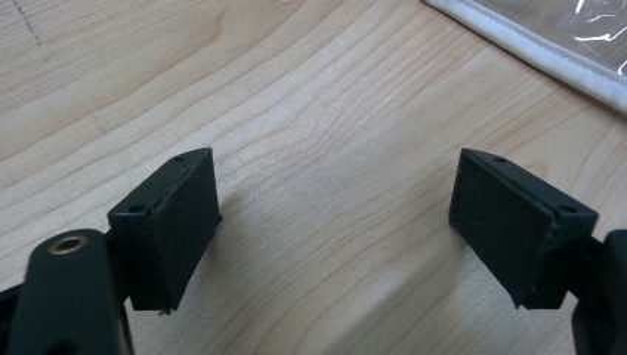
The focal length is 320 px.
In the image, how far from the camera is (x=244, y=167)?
111 millimetres

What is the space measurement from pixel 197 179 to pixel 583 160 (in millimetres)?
130

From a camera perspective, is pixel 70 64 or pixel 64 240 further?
pixel 70 64

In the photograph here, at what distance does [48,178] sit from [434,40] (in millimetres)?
156

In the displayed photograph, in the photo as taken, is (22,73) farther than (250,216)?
Yes

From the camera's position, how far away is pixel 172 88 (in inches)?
4.90

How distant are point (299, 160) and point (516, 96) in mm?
89

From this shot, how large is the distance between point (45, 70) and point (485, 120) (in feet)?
0.57

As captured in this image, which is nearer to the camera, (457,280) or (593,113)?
(457,280)

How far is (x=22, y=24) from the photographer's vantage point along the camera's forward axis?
136mm

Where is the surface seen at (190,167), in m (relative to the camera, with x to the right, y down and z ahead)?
(-0.031, -0.002, 0.080)

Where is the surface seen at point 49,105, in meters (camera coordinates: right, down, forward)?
(-0.100, -0.027, 0.120)

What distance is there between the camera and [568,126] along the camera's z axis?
0.12m

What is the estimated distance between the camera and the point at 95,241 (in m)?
0.06

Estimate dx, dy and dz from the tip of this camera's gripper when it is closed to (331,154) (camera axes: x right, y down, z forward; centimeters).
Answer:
(0.2, -0.4, 0.6)

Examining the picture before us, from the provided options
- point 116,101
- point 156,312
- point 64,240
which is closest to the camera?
point 64,240

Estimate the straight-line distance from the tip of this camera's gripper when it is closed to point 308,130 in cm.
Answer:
1.7

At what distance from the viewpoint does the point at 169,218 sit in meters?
0.07

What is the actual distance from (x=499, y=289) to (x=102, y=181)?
13.1cm

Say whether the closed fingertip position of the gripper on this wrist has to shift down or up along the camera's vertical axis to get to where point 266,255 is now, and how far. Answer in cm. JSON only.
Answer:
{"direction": "down", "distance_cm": 2.8}

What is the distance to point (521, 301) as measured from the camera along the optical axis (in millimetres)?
65

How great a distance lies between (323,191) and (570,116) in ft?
0.33

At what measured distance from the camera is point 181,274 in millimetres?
73

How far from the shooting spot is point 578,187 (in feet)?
0.36

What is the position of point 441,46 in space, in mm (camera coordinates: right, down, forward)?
(54, -56, 136)

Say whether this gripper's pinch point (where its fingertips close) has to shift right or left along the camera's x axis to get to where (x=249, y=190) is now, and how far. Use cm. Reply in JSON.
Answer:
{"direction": "left", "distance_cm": 2.6}

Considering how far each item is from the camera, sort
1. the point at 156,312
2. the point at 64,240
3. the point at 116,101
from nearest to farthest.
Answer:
1. the point at 64,240
2. the point at 156,312
3. the point at 116,101
